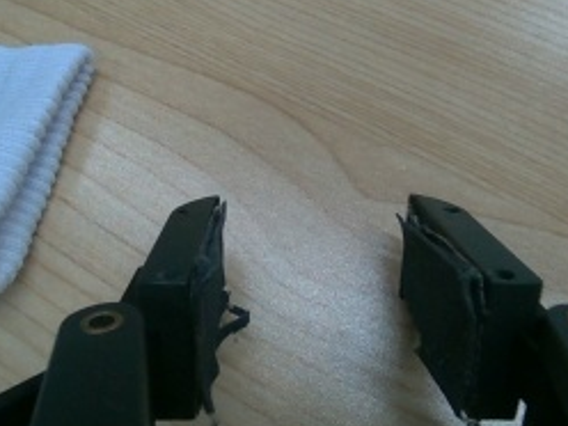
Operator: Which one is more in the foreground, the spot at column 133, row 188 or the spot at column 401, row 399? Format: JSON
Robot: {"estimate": "spot at column 401, row 399"}
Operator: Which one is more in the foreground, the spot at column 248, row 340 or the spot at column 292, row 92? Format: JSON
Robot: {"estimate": "spot at column 248, row 340"}
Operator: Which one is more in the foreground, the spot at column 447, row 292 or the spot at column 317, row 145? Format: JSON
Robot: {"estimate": "spot at column 447, row 292"}
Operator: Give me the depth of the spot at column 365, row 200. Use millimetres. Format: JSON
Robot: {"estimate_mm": 121}
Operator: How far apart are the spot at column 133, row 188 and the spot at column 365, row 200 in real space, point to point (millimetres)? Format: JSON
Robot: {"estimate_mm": 58}
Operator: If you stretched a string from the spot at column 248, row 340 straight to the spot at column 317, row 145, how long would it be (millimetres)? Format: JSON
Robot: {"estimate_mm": 51}
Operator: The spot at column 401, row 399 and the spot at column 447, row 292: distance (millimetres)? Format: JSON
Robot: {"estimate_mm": 37}
